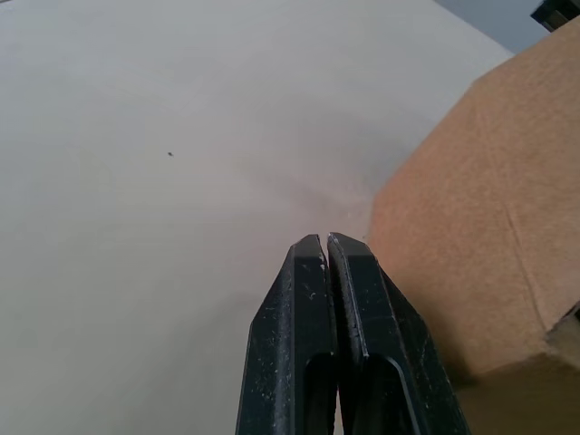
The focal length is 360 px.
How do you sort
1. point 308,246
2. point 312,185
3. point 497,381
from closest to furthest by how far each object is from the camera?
point 497,381
point 308,246
point 312,185

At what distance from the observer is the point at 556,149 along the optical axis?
0.235ft

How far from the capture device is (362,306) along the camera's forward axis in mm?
65

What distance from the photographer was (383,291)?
0.226ft

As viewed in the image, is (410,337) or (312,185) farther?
(312,185)

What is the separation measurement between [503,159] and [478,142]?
0.53 inches

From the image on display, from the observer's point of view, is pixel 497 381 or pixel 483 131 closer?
pixel 497 381

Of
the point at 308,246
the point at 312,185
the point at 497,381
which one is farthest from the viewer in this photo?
the point at 312,185

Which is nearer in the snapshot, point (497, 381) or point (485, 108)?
point (497, 381)

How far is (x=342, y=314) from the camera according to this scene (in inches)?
2.70

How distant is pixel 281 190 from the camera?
0.142m

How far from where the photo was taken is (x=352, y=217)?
0.478 ft

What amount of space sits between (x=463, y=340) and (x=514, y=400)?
1.2 cm

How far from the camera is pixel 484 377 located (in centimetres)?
6.1

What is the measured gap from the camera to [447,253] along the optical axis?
8.5 centimetres

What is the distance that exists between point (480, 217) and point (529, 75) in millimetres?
41

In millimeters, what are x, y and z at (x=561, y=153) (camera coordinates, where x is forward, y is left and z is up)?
(70, -54, 12)

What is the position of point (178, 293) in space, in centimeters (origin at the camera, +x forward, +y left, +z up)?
(10.0, 3.1, -2.2)

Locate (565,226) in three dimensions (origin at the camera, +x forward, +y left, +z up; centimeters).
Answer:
(6.1, -4.8, -0.2)

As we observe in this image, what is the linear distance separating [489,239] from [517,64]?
0.170ft

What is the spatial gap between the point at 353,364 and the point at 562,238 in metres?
0.042

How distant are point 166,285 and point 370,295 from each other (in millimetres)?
60

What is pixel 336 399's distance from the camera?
0.202 ft
